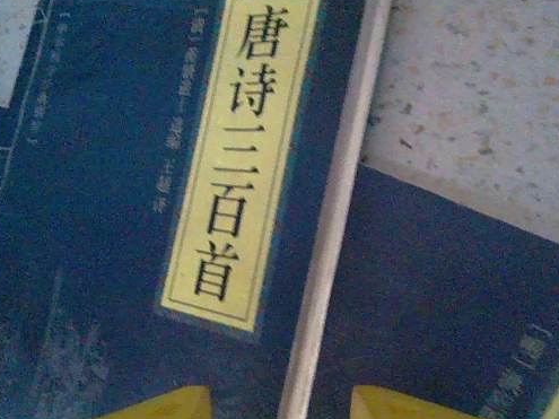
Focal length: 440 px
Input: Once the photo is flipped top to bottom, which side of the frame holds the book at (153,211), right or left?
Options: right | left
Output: left
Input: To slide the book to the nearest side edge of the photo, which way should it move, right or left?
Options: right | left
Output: left
